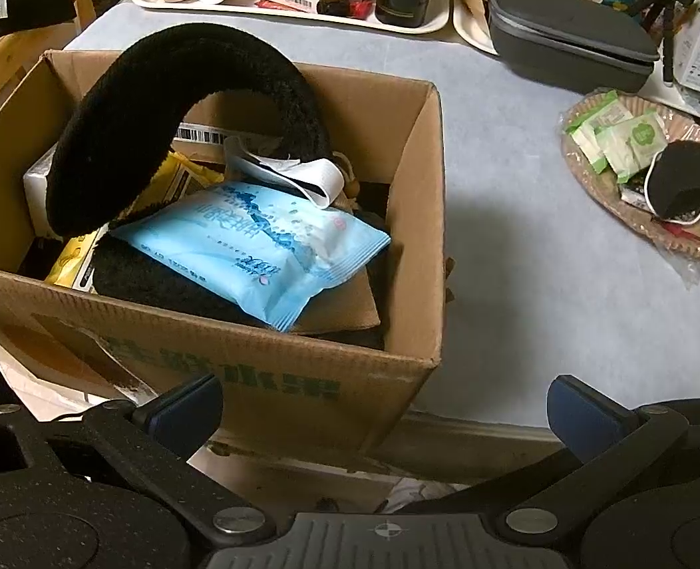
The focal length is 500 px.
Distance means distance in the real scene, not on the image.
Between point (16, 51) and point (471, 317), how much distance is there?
0.774 m

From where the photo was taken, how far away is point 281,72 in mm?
240

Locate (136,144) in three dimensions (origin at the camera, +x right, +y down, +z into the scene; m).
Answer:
(-0.105, -0.066, 0.220)

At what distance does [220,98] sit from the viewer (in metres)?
0.277

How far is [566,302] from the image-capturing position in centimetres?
38.8

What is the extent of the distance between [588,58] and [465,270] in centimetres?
30.2

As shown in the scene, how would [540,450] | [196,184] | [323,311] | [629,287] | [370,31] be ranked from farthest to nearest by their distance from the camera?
[370,31], [629,287], [540,450], [196,184], [323,311]

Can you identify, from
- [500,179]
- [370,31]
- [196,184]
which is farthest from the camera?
[370,31]

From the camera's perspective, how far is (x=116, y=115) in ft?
0.637

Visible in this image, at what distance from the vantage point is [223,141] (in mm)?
303

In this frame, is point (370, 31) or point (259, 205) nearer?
point (259, 205)

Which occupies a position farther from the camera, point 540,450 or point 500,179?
point 500,179

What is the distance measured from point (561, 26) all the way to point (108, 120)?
1.584 ft

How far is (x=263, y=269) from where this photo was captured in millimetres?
206

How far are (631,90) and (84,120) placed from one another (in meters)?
0.564

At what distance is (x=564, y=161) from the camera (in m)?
0.465

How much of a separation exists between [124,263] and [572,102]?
0.509 m

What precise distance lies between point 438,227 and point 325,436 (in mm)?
134

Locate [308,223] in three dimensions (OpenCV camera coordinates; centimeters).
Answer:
(-2.0, -2.9, 23.3)

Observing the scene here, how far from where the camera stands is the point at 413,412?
1.110 feet

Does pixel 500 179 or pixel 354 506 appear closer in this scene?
pixel 500 179

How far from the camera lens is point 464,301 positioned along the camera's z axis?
1.256 ft

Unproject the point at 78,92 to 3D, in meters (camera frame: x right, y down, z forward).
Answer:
(-0.186, -0.125, 0.282)
